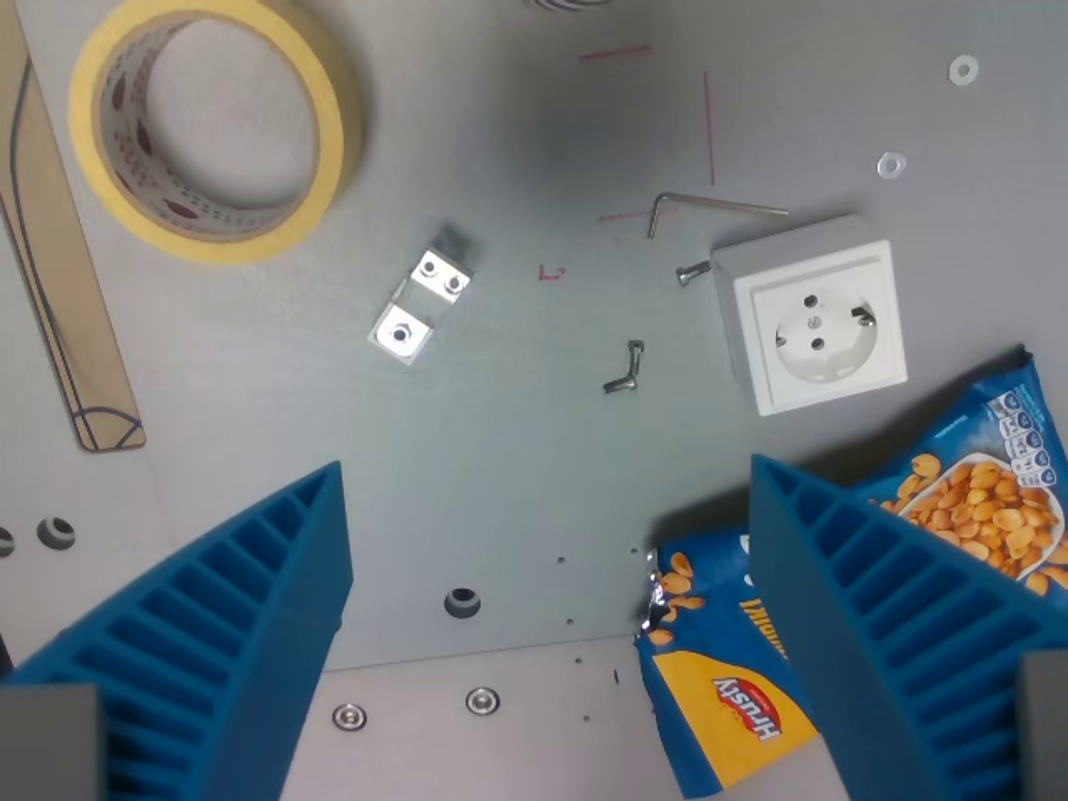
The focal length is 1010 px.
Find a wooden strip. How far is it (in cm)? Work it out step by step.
Pixel: (59, 284)
Opposite edges: (13, 241), (78, 221)
Apparent span = √((78 - 13)² + (241 - 221)²) = 68 px
Real span ≈ 3.0 cm
Depth = focal length × real span / apparent span = 1010 × 3.0 / 68 = 44.6 cm
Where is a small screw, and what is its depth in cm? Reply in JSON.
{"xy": [633, 359], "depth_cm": 45.4}
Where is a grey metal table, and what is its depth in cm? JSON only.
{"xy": [551, 434], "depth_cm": 47.0}
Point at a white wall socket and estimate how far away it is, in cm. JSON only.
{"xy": [818, 326], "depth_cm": 40.9}
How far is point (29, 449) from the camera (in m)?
0.469
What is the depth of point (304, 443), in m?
0.470
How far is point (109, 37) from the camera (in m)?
0.357
